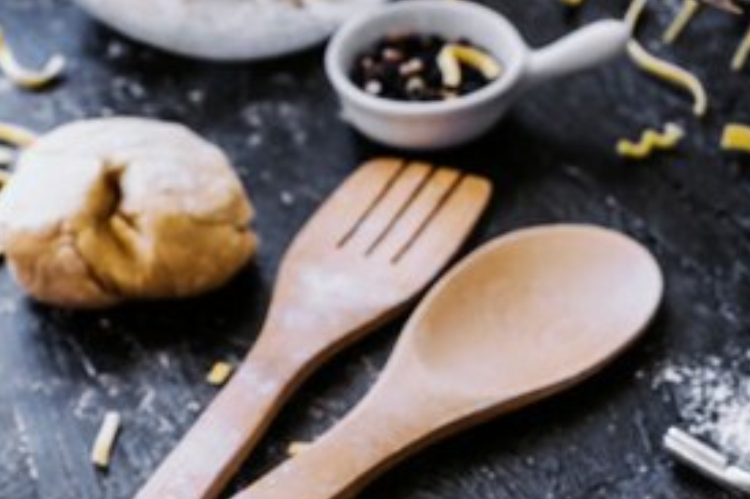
For this image, determine the depth of the wooden fork @ (298, 339).
A) 67 cm B) 97 cm
Answer:
B) 97 cm
What depth does the camera see the small white bowl @ (473, 104) at?
A) 196 cm B) 101 cm C) 380 cm
Answer:
B) 101 cm
Q: distance between the wooden fork @ (298, 339) and the small white bowl @ (473, 104)?
A) 11 cm B) 22 cm
Answer:
A) 11 cm
